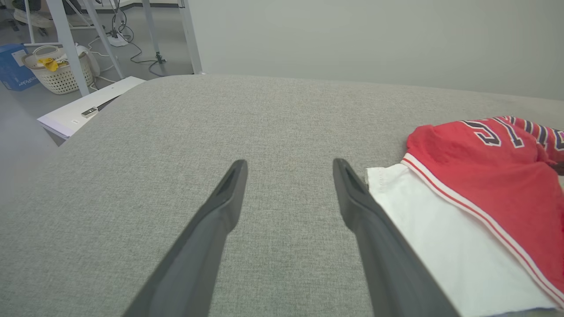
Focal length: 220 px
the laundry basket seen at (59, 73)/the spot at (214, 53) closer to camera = spot at (214, 53)
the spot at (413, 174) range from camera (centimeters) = 21.9
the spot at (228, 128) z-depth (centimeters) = 26.1
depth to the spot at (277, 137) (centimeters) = 25.2
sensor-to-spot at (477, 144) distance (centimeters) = 22.0
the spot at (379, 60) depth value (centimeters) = 55.4
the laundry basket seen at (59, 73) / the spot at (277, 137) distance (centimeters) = 112.3
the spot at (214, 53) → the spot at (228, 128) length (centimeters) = 42.6
